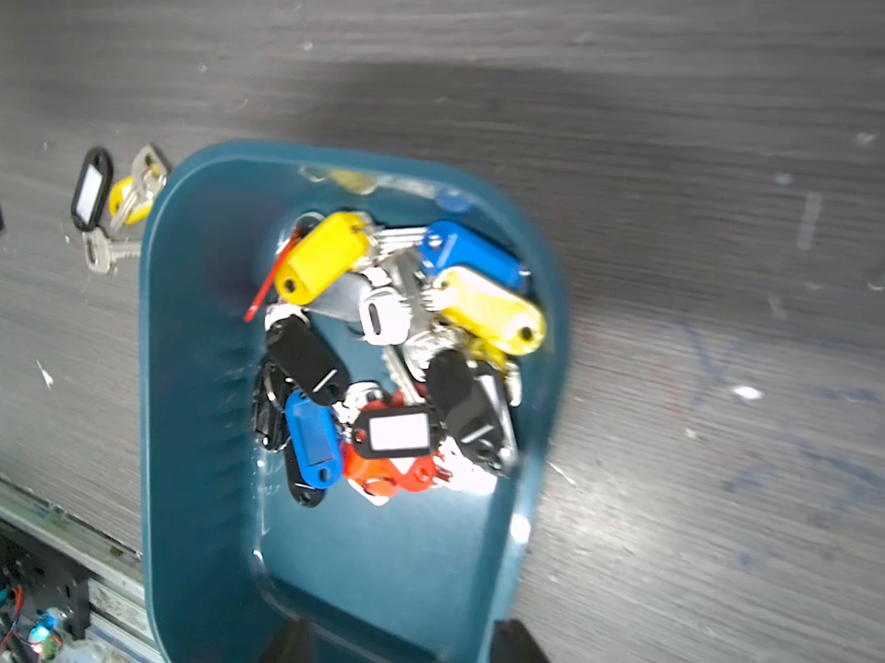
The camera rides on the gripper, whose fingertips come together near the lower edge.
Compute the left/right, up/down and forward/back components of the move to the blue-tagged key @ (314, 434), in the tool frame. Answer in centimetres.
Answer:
left: 5.0cm, then down: 3.3cm, then forward: 12.5cm
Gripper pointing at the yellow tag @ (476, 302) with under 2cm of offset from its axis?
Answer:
no
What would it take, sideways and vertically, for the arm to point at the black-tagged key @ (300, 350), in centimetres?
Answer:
left: 5.5cm, then up: 0.4cm
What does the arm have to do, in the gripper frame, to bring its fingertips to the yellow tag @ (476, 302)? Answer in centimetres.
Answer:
right: 2.3cm, then up: 3.5cm, then forward: 10.7cm
